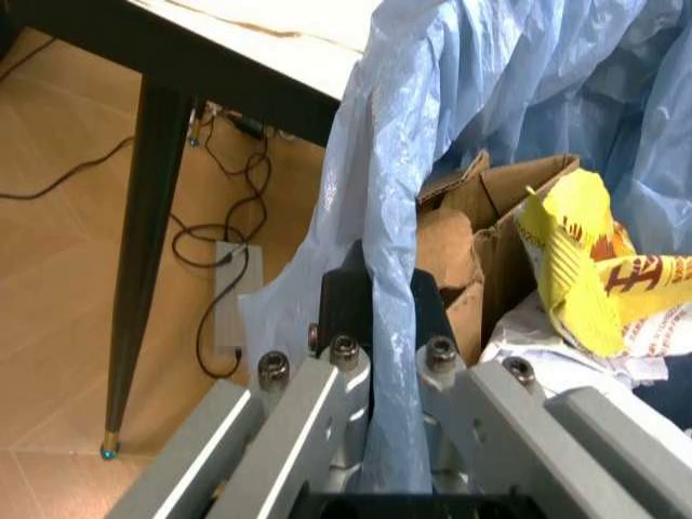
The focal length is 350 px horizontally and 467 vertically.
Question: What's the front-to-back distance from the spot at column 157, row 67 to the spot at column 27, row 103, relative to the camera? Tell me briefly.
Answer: 0.747m.

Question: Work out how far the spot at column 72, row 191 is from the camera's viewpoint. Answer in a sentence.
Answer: The depth is 0.947m.

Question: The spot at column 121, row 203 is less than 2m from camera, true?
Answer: Yes

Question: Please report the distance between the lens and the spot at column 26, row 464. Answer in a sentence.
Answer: I'd estimate 0.671m.

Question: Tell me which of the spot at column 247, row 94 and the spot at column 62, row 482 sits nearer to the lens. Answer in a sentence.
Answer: The spot at column 247, row 94 is closer to the camera.

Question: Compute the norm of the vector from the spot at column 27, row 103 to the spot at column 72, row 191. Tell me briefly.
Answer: Looks like 0.278m.

